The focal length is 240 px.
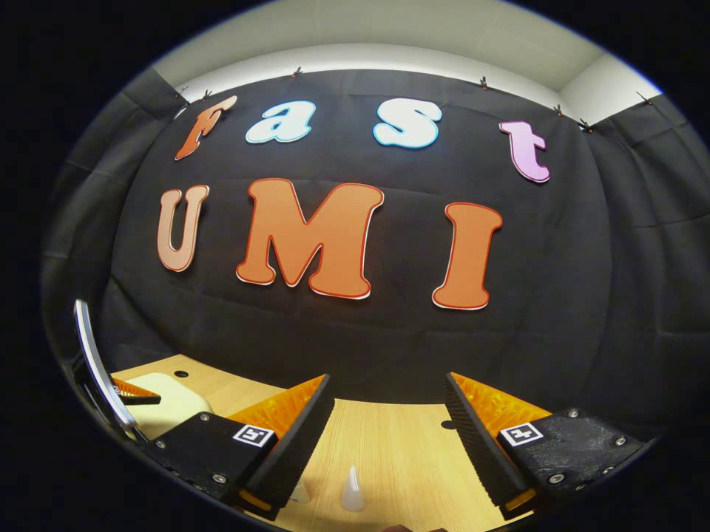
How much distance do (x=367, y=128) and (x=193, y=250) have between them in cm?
65.4

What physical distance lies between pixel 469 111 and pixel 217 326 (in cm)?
109.7

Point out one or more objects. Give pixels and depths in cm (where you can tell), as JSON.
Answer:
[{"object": "desk", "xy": [392, 451], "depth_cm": 37.4}, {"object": "suitcase", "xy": [166, 403]}]

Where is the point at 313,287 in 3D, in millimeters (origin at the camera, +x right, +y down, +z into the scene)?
(-101, 60, 572)

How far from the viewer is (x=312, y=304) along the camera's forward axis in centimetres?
58.0

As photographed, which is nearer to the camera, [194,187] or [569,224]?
[569,224]

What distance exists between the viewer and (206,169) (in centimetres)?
60.8

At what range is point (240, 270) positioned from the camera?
592 mm

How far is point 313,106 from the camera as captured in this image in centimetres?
60.0

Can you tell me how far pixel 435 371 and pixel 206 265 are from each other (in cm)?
74.0

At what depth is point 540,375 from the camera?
517 mm

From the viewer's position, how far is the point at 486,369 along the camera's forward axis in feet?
1.79

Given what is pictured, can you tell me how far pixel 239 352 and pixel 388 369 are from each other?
0.45 meters

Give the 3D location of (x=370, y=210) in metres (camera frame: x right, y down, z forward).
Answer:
(0.036, -0.151, 0.559)

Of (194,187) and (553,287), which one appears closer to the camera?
(553,287)

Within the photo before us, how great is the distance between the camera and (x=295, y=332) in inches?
23.33

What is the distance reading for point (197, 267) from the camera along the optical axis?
0.60 meters
